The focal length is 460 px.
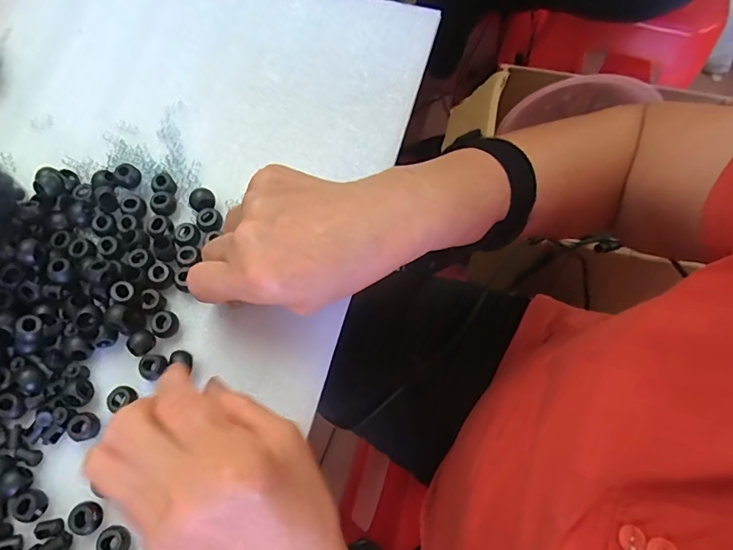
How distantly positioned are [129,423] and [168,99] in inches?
10.19

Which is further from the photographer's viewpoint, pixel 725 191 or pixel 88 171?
pixel 88 171

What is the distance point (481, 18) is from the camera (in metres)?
1.070

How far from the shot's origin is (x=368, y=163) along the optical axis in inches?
13.64

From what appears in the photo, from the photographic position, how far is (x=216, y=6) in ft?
1.235

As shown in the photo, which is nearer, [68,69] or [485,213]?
[485,213]

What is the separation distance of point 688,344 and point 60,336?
0.359 m

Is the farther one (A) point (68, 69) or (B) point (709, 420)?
(A) point (68, 69)

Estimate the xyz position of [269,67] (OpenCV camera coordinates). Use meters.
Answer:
(-0.077, -0.162, 0.365)

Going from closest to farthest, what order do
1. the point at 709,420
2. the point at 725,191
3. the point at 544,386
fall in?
the point at 709,420
the point at 725,191
the point at 544,386

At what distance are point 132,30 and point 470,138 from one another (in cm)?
28.6

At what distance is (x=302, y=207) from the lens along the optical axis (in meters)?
0.253

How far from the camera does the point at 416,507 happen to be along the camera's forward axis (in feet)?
1.690

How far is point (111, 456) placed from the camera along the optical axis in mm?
201

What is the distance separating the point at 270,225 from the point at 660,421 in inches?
8.53

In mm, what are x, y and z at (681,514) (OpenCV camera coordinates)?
(141, 108, 213)

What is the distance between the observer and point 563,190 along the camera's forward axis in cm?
31.0

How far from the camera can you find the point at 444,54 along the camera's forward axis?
3.985ft

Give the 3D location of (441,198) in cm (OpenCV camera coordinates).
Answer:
(4.2, -4.3, 26.7)

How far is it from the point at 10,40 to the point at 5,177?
0.157 metres

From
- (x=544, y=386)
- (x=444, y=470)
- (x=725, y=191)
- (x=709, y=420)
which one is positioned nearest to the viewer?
(x=709, y=420)

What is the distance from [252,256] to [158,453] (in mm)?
104

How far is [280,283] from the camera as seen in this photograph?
0.785ft
